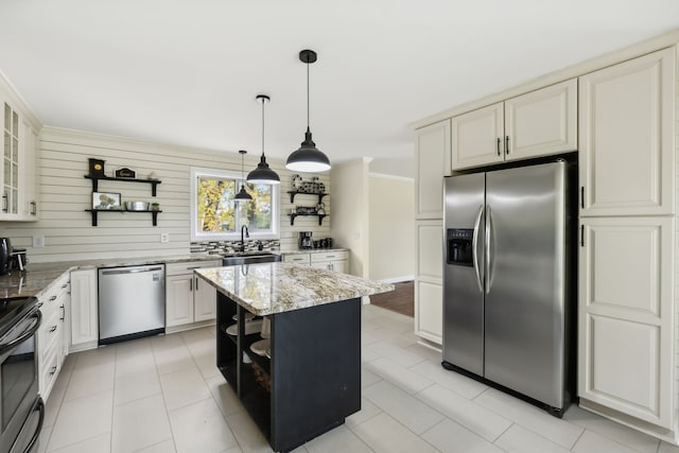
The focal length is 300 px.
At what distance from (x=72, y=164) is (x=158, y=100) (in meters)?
1.78

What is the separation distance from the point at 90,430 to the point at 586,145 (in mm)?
3872

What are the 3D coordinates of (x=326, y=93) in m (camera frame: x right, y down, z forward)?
(-0.11, -1.13, 2.54)

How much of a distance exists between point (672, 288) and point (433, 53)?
2051mm

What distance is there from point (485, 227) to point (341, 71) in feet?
5.39

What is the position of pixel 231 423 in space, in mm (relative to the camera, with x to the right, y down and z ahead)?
(-734, 1345, 2029)

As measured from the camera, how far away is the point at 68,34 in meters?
1.74

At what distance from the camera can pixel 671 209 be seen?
178 centimetres

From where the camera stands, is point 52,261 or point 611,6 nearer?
point 611,6

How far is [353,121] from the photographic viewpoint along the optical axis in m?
3.21

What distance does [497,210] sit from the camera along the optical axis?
2352 millimetres

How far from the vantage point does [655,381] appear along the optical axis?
6.00 feet

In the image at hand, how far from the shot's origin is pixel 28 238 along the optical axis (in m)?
3.22

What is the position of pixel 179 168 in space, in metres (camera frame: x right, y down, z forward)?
(-2.23, -0.81, 4.16)

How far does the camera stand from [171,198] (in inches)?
161

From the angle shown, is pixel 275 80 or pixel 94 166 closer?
pixel 275 80

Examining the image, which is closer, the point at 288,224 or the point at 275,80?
the point at 275,80

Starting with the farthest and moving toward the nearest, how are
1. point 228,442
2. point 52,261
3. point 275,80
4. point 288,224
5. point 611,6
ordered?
point 288,224 > point 52,261 > point 275,80 > point 228,442 > point 611,6

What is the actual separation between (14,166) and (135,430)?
2.43 metres

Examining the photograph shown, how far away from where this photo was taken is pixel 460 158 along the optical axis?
2.84 metres

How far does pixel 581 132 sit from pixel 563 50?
1.86 feet

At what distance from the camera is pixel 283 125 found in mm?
3316

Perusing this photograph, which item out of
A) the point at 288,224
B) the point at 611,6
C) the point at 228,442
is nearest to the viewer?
the point at 611,6
